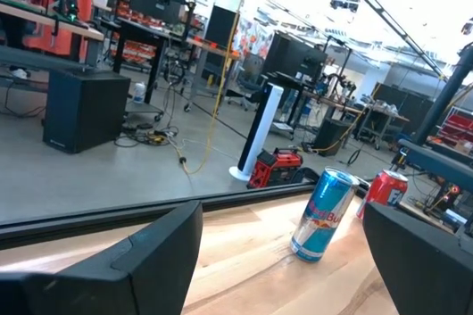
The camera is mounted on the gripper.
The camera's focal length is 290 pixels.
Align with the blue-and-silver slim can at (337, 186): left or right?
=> right
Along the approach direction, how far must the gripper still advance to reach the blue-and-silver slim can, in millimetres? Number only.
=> 250
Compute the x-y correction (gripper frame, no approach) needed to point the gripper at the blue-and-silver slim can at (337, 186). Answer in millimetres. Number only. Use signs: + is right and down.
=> (94, 101)
